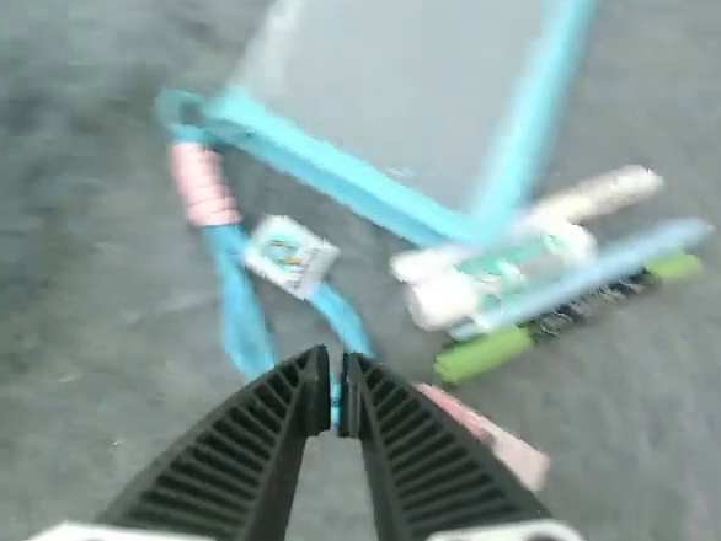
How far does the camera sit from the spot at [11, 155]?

Around 9 inches

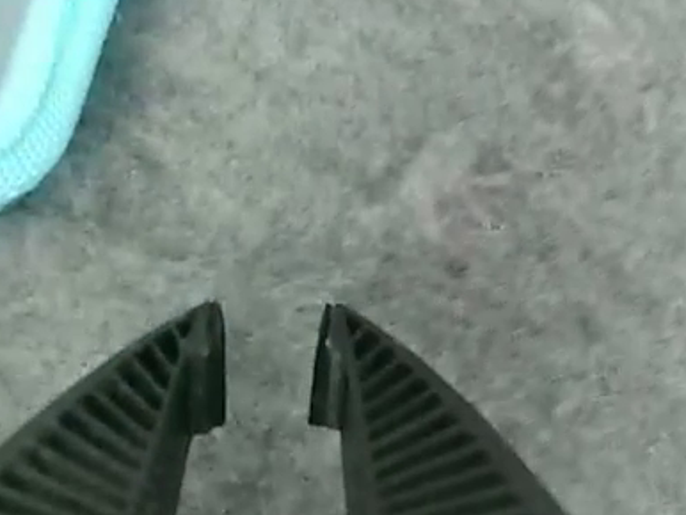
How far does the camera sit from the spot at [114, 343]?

Around 6 inches

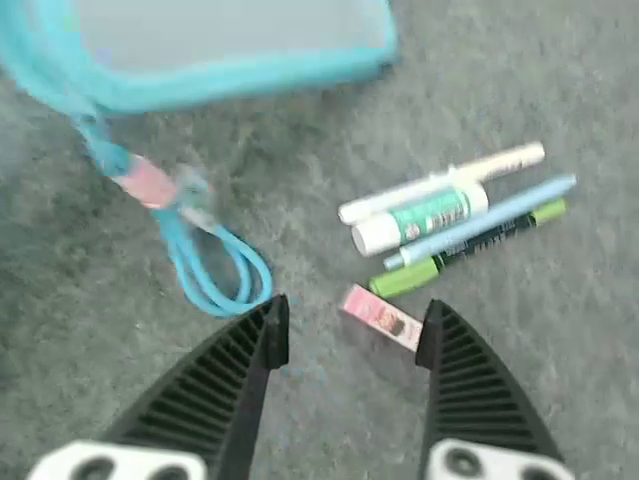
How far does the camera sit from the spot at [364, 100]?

Around 11 inches

